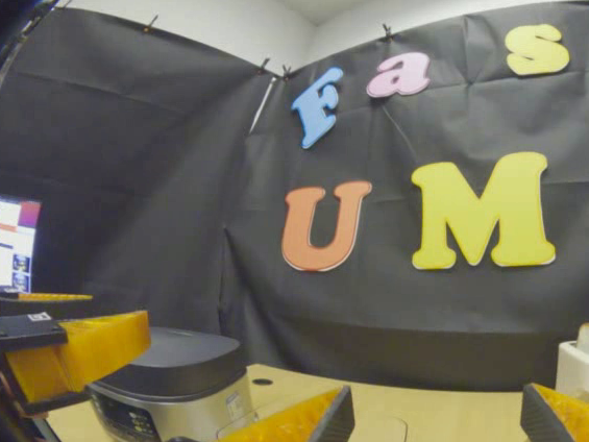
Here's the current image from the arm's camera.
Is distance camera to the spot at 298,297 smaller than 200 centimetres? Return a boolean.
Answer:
true
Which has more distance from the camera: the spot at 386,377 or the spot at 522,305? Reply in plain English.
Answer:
Looks like the spot at 386,377.
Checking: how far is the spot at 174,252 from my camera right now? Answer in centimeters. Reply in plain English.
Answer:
The depth is 123.0 centimetres.
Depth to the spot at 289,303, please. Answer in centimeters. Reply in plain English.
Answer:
Estimated at 103.1 centimetres.
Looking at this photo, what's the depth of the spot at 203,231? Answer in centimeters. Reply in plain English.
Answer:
Somewhere near 130.8 centimetres.
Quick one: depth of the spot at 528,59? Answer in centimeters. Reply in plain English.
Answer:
73.6 centimetres.
